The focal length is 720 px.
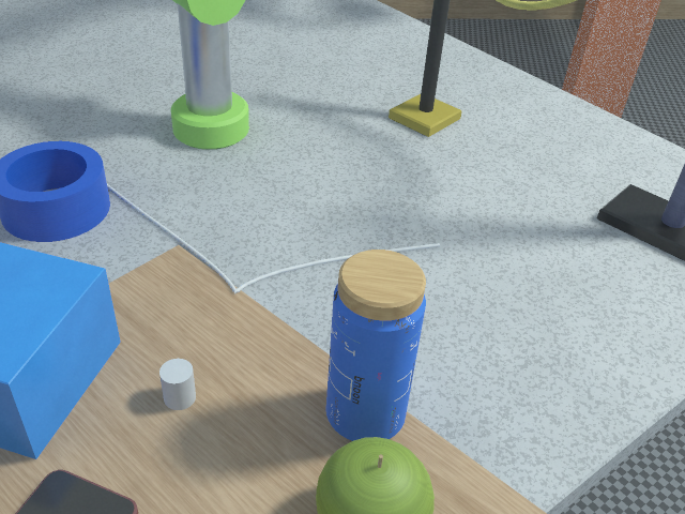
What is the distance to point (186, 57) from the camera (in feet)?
2.555

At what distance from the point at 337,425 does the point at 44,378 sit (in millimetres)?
209

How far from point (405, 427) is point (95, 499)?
225mm

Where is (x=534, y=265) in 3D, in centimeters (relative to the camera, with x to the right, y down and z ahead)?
(18.4, 0.8, 70.1)

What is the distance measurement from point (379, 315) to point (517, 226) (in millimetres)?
347

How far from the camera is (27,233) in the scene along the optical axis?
0.680 metres

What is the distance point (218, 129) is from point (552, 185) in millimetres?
377

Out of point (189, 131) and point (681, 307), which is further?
point (189, 131)

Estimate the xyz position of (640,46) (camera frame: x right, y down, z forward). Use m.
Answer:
(0.997, -0.705, 2.465)

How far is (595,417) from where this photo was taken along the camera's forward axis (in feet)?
1.852

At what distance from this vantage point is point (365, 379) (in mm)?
480

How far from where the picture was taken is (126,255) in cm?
67.7

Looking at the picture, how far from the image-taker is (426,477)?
0.449 meters

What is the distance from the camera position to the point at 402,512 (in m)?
0.426

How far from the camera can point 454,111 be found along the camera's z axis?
895 millimetres
